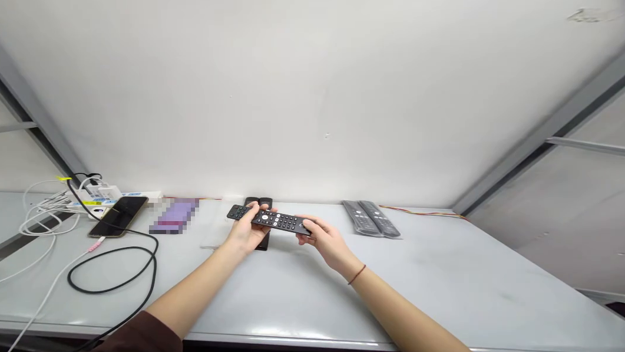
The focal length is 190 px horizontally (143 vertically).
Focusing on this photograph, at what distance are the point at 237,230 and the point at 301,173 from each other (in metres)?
0.33

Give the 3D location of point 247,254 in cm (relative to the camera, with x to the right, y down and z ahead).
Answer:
(-11.2, 18.3, 30.0)

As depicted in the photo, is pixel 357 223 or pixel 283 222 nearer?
pixel 283 222

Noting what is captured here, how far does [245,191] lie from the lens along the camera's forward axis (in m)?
0.56

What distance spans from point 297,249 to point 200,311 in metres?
0.23

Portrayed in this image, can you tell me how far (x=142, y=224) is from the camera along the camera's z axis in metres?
0.35

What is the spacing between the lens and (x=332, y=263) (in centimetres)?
33.3

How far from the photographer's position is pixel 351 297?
0.32 m

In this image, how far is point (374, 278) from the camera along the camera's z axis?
307 mm

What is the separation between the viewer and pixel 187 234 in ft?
1.25

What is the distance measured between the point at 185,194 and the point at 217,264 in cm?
37.3

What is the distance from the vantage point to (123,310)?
196mm

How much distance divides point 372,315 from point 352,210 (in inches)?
12.35

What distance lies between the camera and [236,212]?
13.66 inches

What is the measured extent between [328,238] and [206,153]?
17.21 inches

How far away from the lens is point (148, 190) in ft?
1.52

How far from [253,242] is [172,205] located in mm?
320

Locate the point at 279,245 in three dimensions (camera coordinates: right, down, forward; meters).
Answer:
(-0.074, 0.207, 0.408)

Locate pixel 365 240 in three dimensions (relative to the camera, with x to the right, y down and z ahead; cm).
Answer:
(11.8, 20.5, 49.1)
